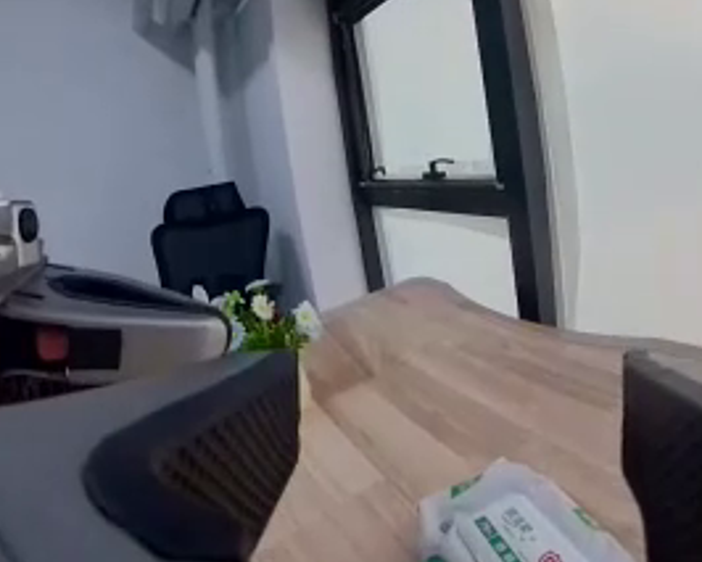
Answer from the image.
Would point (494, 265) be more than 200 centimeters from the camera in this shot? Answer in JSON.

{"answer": false}

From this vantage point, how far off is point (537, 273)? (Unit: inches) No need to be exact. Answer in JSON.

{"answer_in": 38}

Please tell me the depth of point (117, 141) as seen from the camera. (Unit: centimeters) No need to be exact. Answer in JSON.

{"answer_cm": 211}

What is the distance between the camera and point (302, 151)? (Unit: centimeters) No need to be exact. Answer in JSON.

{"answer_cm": 159}

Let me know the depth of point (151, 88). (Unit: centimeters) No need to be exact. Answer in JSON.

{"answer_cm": 211}

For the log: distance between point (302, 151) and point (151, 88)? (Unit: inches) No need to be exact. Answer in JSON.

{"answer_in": 48}

